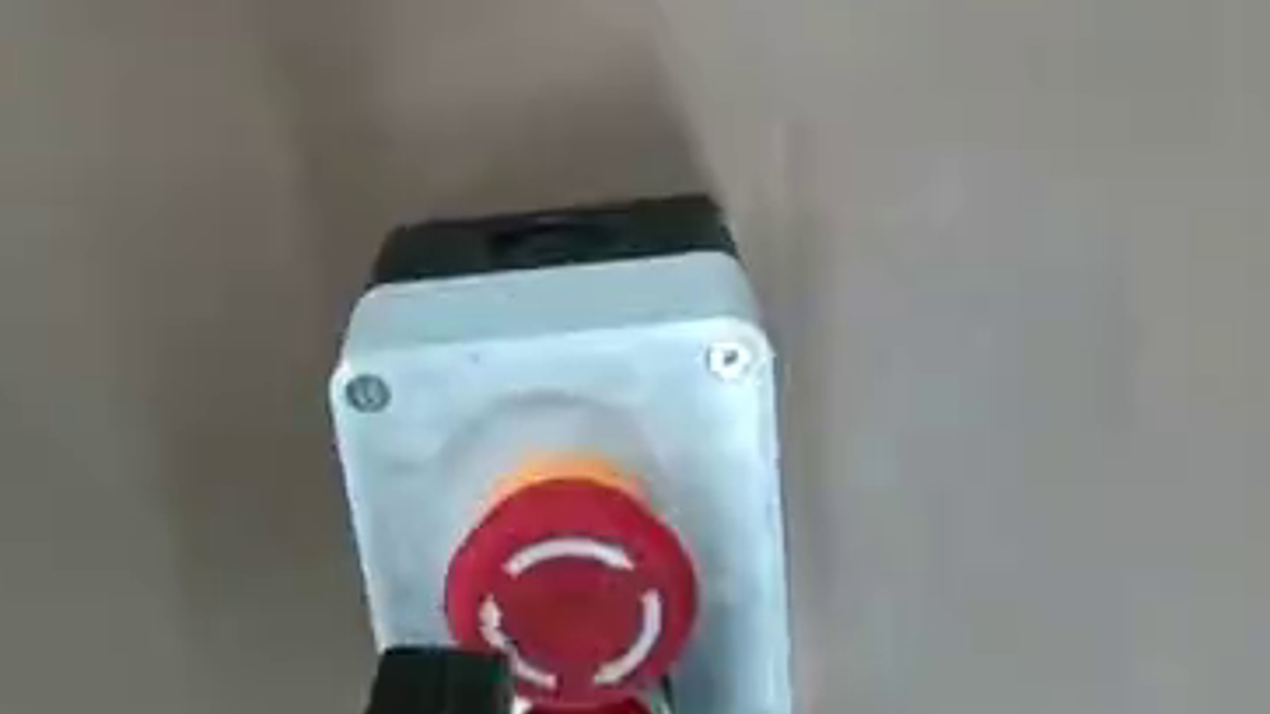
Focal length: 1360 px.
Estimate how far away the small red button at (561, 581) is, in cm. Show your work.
Physical size ≈ 3.7 cm
Edges: (483, 516), (666, 668)
Size in the image = √((666 − 483)² + (668 − 516)²) = 238 px
Distance = focal length × physical size / size in the image = 1360 × 3.7 / 238 = 21.1 cm
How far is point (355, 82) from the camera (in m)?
0.27
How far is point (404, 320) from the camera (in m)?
0.23
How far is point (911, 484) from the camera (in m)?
0.30
